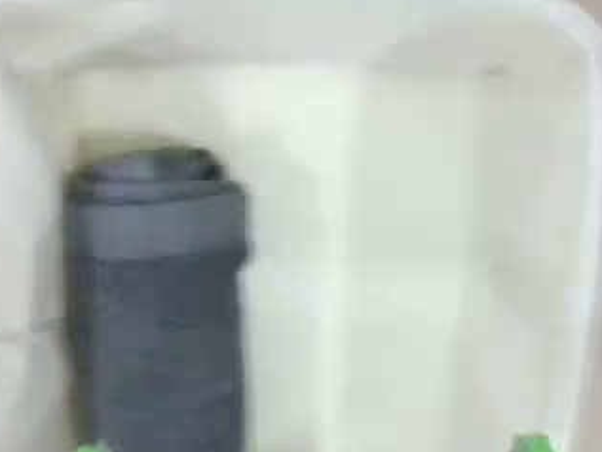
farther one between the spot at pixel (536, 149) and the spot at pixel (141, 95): spot at pixel (141, 95)
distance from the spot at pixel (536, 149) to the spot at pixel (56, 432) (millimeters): 259
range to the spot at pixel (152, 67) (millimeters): 314
